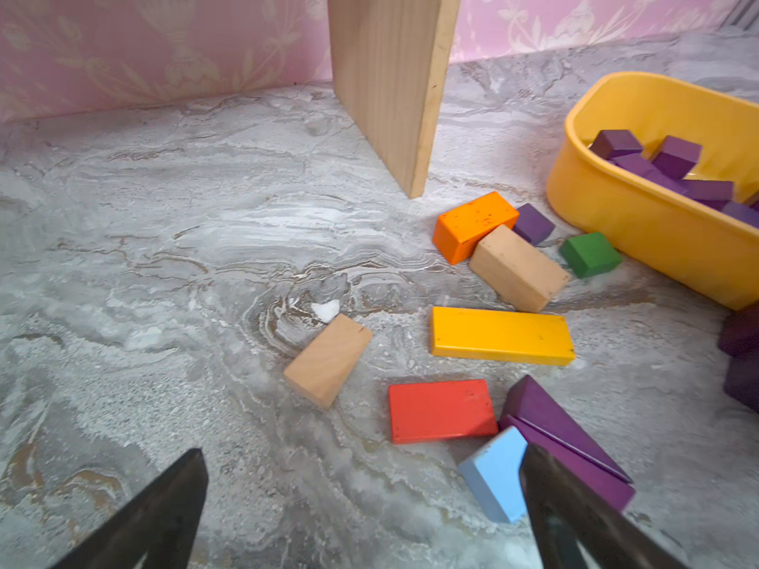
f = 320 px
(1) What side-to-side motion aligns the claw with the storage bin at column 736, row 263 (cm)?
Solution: 24.3cm right, approximately.
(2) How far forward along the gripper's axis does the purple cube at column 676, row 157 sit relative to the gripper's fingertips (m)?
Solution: About 0.239m.
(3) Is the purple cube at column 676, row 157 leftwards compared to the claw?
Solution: no
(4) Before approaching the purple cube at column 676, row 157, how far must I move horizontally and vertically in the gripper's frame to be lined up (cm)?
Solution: Go 28.0cm right and 5.0cm up.
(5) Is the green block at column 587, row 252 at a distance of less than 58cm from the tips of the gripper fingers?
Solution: yes
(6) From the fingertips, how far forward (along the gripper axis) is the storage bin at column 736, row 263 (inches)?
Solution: About 5.0in, forward only.
